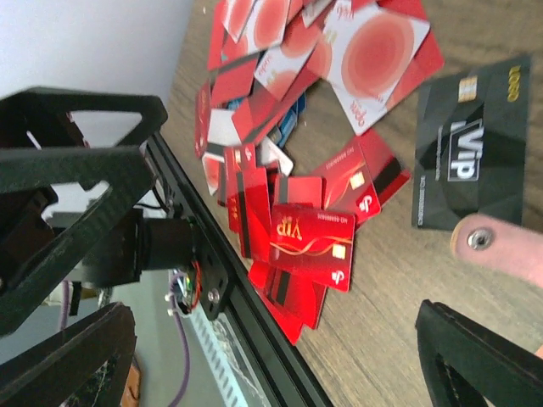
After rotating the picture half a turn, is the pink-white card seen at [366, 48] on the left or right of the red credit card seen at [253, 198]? Left
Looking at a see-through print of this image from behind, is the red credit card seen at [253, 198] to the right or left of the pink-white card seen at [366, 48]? Right
